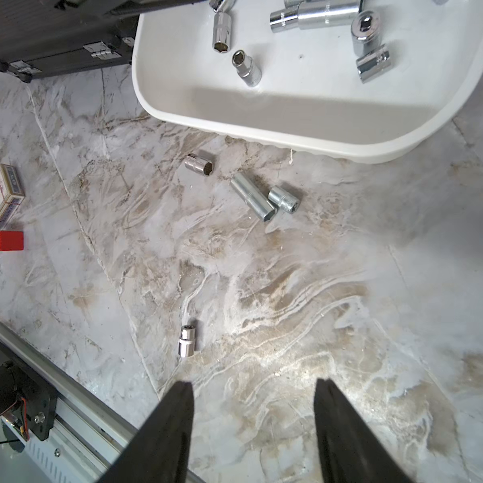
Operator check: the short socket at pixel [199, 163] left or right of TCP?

left

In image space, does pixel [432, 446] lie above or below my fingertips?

below

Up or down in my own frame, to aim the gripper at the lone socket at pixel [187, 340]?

down

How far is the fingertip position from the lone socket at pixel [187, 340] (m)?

roughly 0.188 m

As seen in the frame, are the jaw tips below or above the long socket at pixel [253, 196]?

below

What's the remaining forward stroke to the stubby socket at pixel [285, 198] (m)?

roughly 0.153 m

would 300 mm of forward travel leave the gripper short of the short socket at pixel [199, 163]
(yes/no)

no

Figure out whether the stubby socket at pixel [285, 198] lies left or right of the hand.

right

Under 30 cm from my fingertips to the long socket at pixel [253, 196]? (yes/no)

yes

